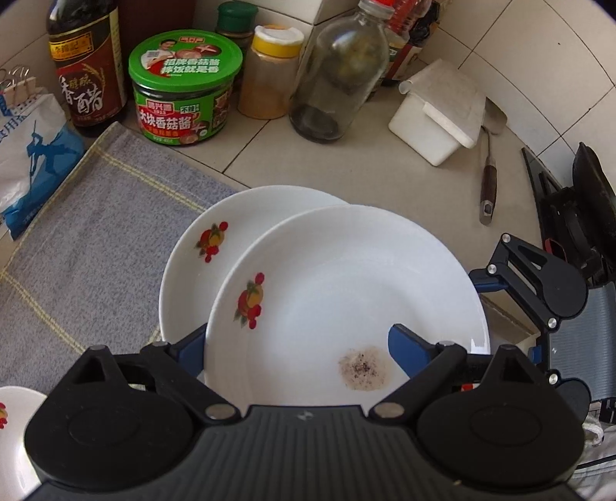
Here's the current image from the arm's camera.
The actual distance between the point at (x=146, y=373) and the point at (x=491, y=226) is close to 0.40 metres.
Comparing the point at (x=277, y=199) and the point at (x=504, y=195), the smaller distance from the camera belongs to the point at (x=277, y=199).
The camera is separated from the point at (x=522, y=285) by 0.15 metres.
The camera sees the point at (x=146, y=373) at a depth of 0.08 metres.
